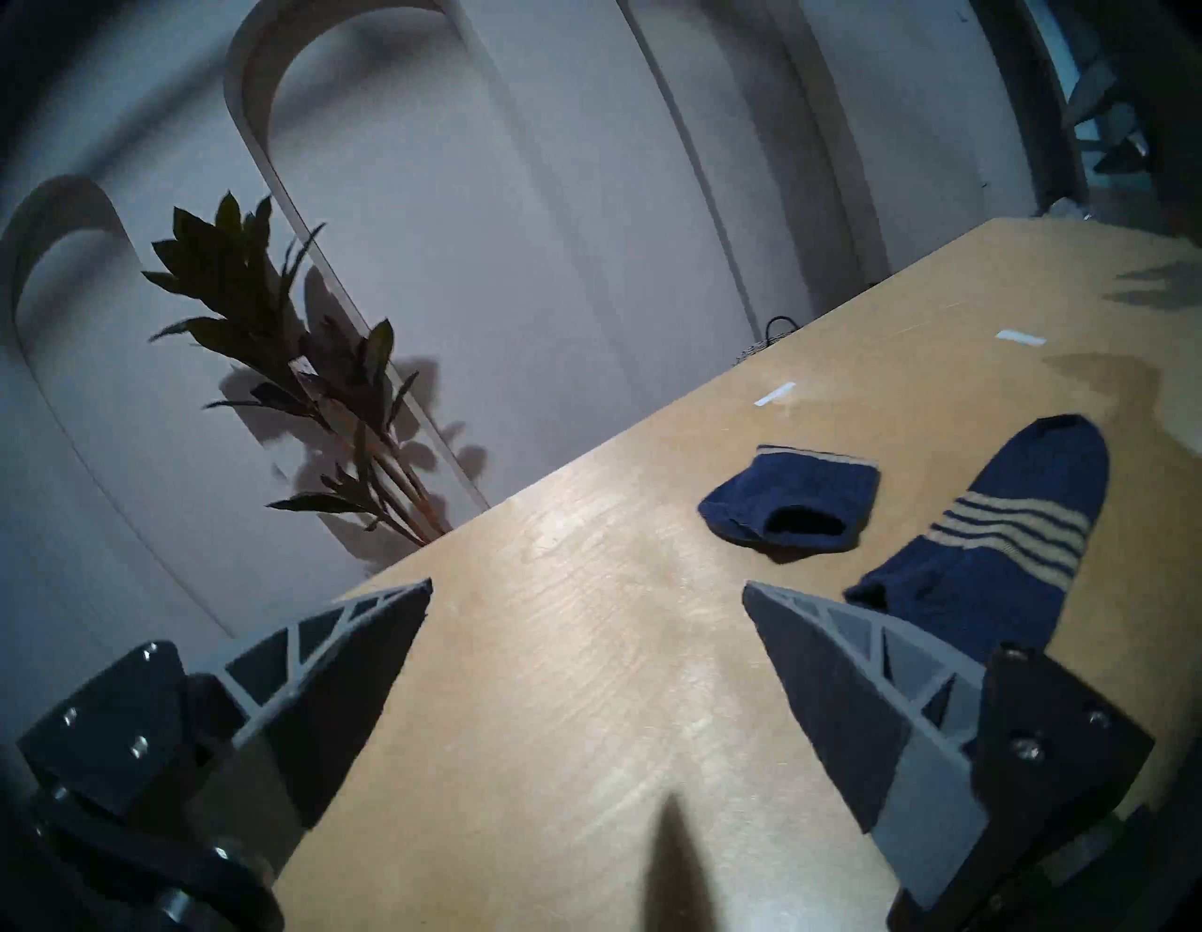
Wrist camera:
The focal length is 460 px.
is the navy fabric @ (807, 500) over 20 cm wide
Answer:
No
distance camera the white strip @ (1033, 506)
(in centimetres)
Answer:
Approximately 19.8 cm
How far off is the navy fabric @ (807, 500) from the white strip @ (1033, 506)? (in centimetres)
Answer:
Approximately 11.8 cm
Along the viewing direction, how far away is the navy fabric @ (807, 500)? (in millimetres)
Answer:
Approximately 256 mm
